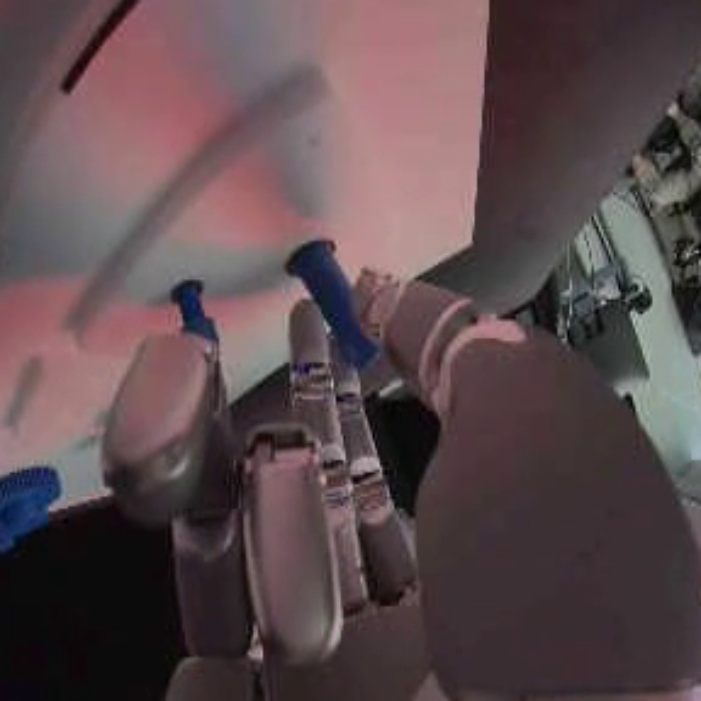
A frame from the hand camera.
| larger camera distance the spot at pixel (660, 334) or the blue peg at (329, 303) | The spot at pixel (660, 334). |
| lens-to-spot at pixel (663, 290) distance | 1.70m. |
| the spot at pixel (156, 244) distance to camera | 0.09m. |
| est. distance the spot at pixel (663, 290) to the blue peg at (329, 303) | 2.84m. |
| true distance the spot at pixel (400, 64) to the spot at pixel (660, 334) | 2.79m. |
